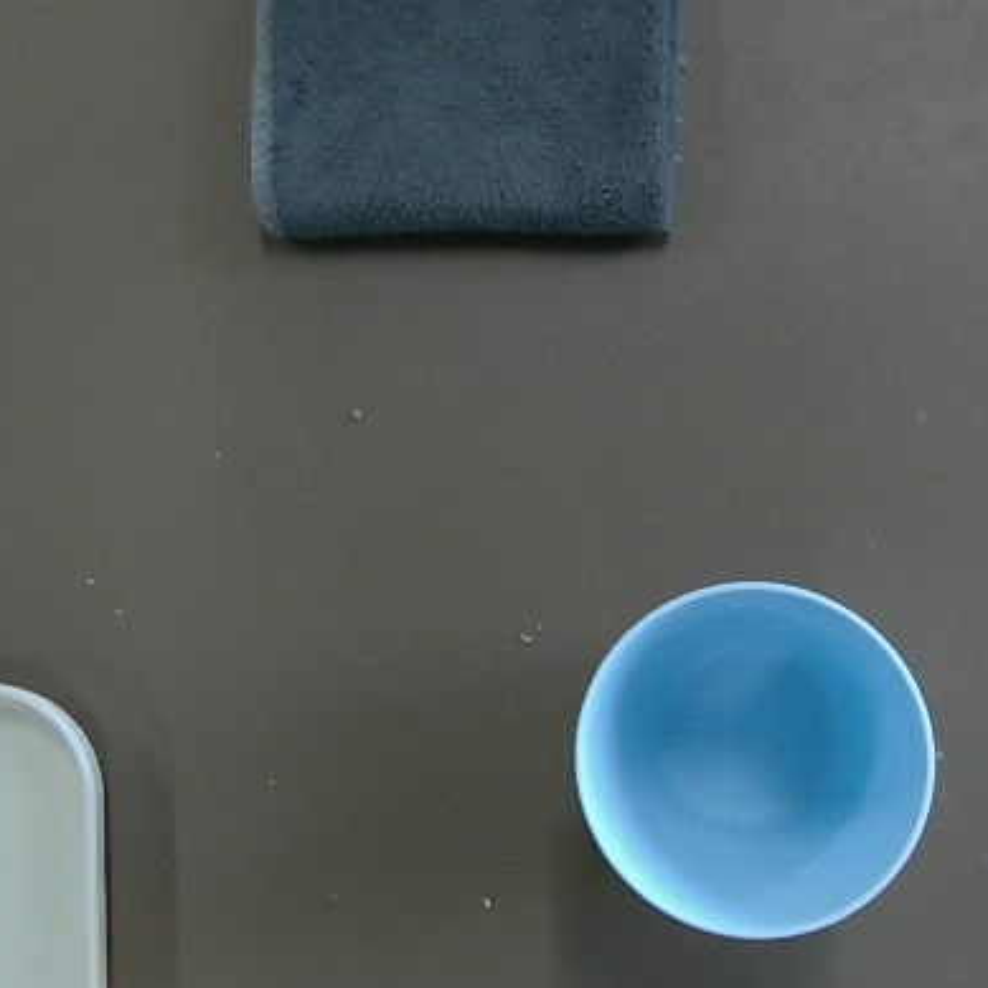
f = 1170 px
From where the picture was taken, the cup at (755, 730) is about 13.1 inches away.
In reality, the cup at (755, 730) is 3.0 inches wide.
